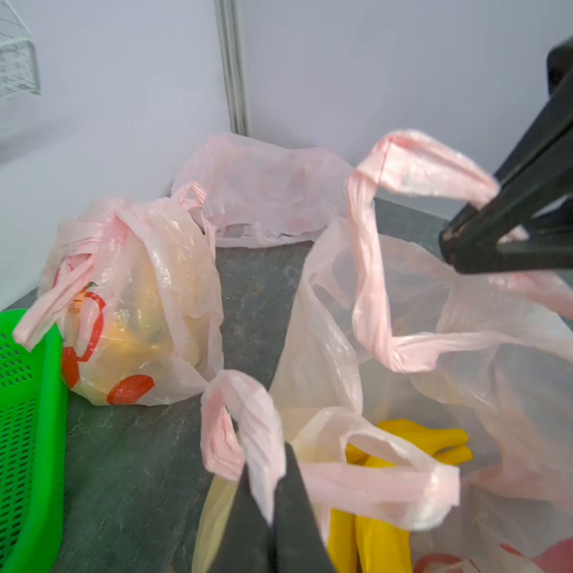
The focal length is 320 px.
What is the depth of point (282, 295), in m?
0.475
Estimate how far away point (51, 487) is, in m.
0.244
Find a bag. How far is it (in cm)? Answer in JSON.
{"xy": [128, 292], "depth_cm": 34.2}
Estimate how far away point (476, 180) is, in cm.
10.5
